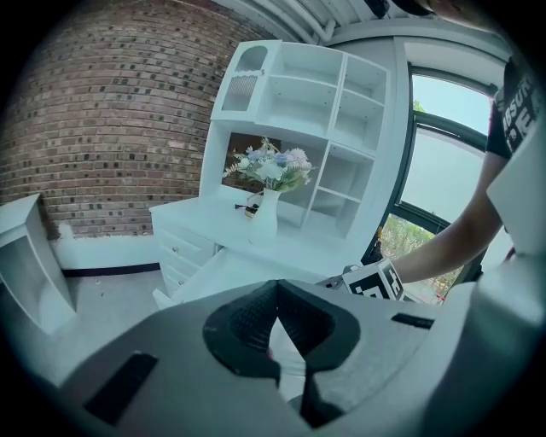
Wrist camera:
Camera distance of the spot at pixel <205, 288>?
Its depth is about 35.9 cm.

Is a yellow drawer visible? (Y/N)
N

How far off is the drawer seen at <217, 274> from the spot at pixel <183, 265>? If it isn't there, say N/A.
Estimated: 23.4 cm.

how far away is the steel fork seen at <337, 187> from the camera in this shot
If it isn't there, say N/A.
N/A

